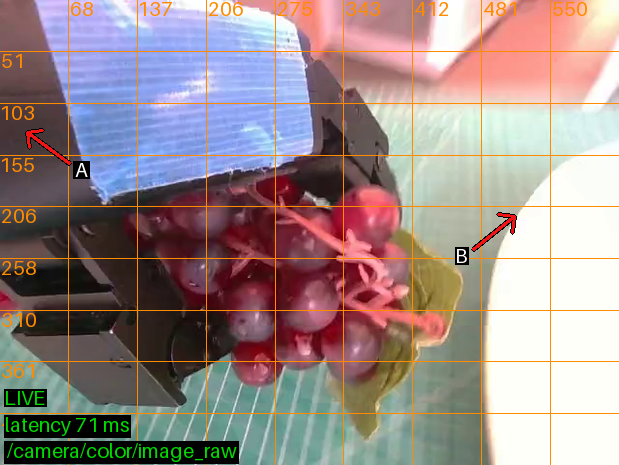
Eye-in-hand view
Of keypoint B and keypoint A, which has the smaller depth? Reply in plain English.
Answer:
Keypoint A is nearer the lens.
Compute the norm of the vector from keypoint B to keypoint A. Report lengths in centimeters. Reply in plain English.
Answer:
Best guess: 24.1 centimetres.
